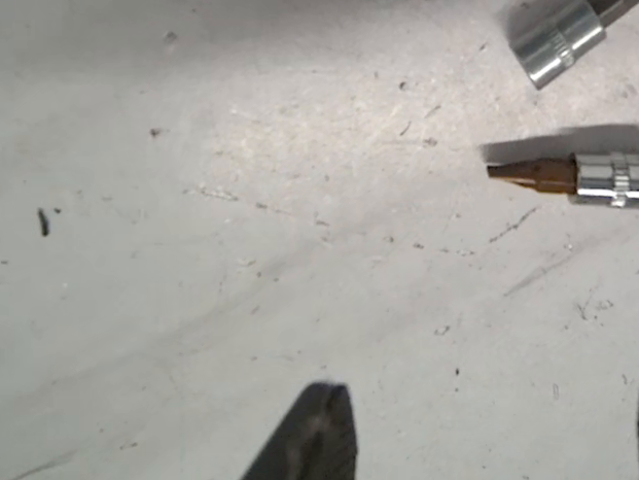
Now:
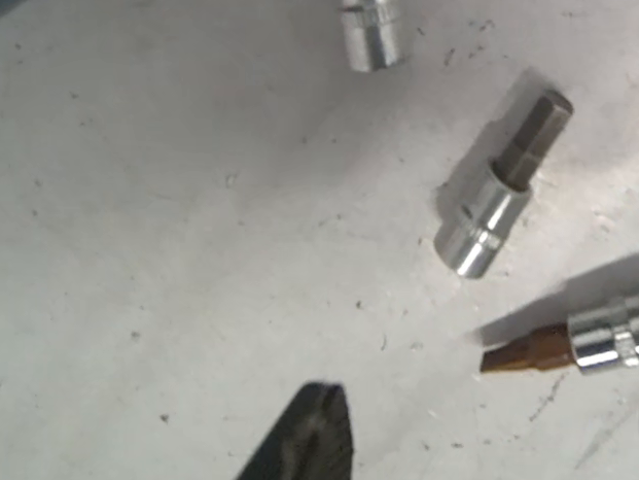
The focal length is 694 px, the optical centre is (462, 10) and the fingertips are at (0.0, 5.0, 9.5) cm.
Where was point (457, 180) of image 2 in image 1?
[542, 4]
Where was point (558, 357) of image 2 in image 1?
[559, 183]
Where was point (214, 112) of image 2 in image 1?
out of view
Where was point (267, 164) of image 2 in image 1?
out of view
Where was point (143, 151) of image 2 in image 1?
out of view
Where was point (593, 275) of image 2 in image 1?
[595, 130]
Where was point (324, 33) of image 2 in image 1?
out of view
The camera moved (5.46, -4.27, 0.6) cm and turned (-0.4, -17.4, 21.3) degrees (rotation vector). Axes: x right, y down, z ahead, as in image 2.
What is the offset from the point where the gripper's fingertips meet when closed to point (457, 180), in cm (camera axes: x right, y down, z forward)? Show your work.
In image 1: (542, 4)
Lens distortion: small
Corrected for the turn = (542, 4) rotated by (0.4, 17.4, -21.3) degrees = (756, -74)
Shift in x = 756 - 457 = 299 px
Pixels from centre = 756 - 462 = 294 px
Depth = (focal length * move right - pixels from centre * move ahead) / shift = (694 * 5.46 - 294 * 0.6) / 299 = (3789.24 - 176.4) / 299 = 3612.84 / 299 = 12.1 cm
Right of the camera ~ -0.1 cm
Down from the camera ~ 2.8 cm
From the fingertips = (right, down, depth) - fingertips = (-0.1, 2.8, 12.1) - (0.0, 5.0, 9.5) = (-0.1, -2.2, 2.6) cm
Between the fingers? no
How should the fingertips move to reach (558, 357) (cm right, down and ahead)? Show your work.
In image 1: (559, 183)
Lens distortion: small
Corrected for the turn = (559, 183) rotated by (0.4, 17.4, -21.3) degrees = (850, 103)
Shift in x = 850 - 558 = 292 px
Pixels from centre = 850 - 462 = 388 px
Depth = (focal length * move right - pixels from centre * move ahead) / shift = (694 * 5.46 - 388 * 0.6) / 292 = (3789.24 - 232.8) / 292 = 3556.44 / 292 = 12.2 cm
Right of the camera ~ 1.7 cm
Down from the camera ~ 5.7 cm
From the fingertips = (right, down, depth) - fingertips = (1.7, 5.7, 12.2) - (0.0, 5.0, 9.5) = (1.7, 0.7, 2.7) cm
Between the fingers? no
